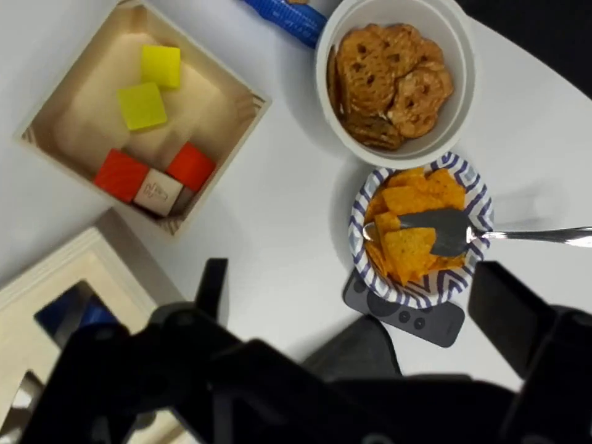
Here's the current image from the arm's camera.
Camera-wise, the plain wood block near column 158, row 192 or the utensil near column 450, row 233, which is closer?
plain wood block

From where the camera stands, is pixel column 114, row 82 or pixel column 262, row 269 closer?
pixel column 114, row 82

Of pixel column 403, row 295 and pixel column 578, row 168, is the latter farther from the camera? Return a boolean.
true

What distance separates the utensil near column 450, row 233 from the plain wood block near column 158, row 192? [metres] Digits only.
0.277

